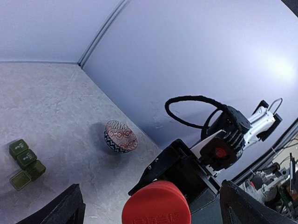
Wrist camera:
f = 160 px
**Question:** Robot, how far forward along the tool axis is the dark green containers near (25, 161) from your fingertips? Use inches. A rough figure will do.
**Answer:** 5 in

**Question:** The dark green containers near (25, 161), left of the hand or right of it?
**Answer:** left

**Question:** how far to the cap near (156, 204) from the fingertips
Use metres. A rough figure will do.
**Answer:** 0.02 m

